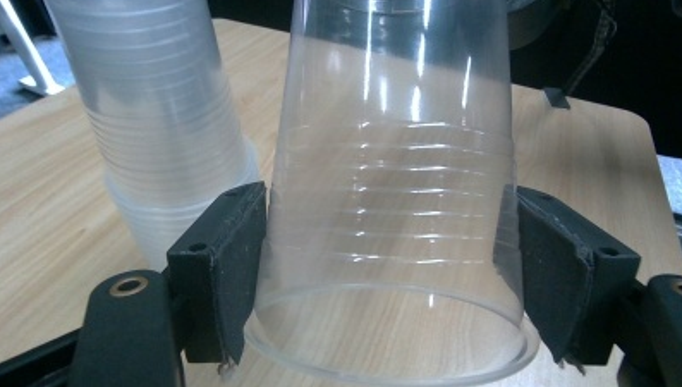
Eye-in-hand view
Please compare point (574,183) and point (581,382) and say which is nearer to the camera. Point (581,382).
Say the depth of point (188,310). Roughly 0.071 metres.
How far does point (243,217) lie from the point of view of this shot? Roughly 0.085 metres.
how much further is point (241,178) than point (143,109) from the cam Roughly 0.042 metres.
